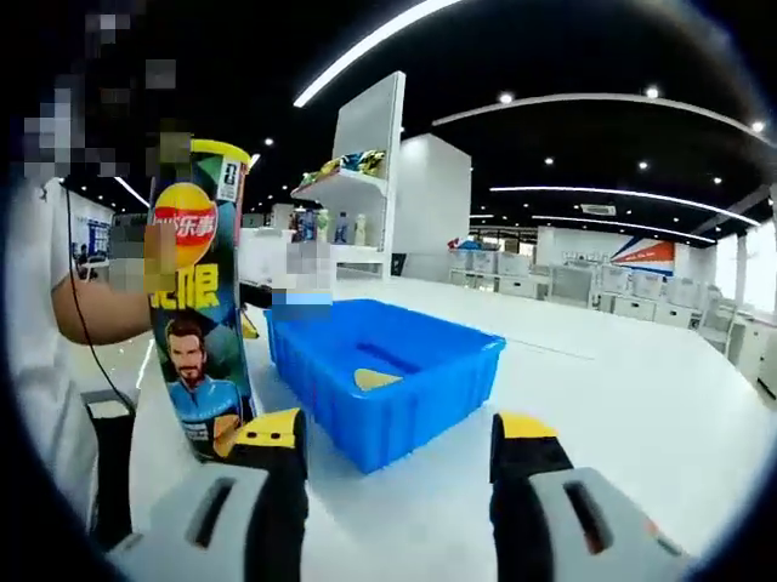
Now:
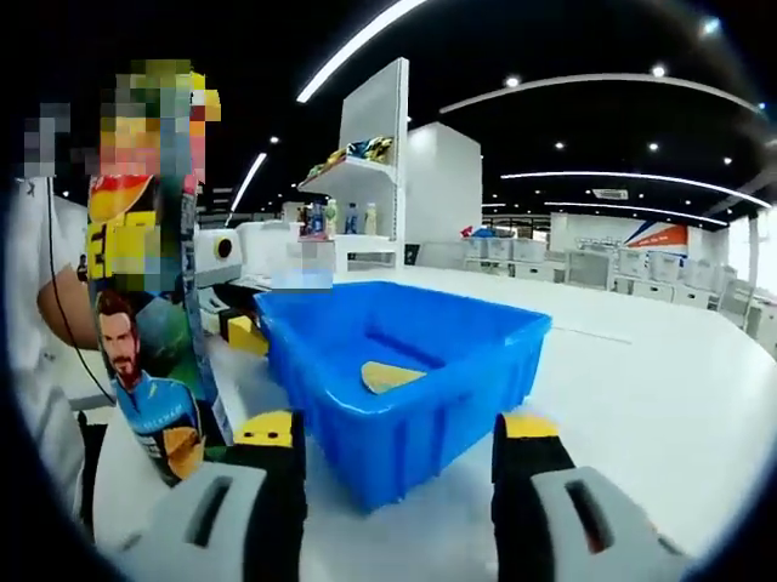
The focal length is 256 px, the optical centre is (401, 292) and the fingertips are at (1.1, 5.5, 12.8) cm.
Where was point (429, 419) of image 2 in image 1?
[406, 410]
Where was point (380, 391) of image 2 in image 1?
[368, 389]
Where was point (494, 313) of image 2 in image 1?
[460, 333]
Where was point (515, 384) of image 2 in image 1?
[474, 391]
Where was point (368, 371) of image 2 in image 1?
[359, 375]
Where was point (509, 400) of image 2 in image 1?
[469, 403]
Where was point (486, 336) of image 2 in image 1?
[452, 351]
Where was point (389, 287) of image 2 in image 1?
[375, 305]
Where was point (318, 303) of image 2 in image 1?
[320, 318]
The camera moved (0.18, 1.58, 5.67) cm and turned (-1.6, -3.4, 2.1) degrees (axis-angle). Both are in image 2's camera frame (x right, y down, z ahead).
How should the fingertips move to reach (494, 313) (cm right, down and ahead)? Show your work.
Match in image 1: (460, 333)
Lens distortion: too large to triangulate
Depth by eye ≈ 20.5 cm
Right of the camera ≈ 7.8 cm
Down from the camera ≈ 1.8 cm
From the fingertips = (right, down, depth) - fingertips = (7.8, 1.8, 20.5) - (1.1, 5.5, 12.8) = (6.7, -3.7, 7.7) cm
Would closing now pinch that exact spot? no
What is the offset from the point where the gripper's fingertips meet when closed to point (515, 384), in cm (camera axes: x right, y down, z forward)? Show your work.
Match in image 1: (474, 391)
Lens distortion: too large to triangulate
Depth by eye ≈ 15.0 cm
Right of the camera ≈ 7.5 cm
Down from the camera ≈ 6.2 cm
From the fingertips = (right, down, depth) - fingertips = (7.5, 6.2, 15.0) - (1.1, 5.5, 12.8) = (6.4, 0.7, 2.2) cm
Would closing now pinch that exact spot? no
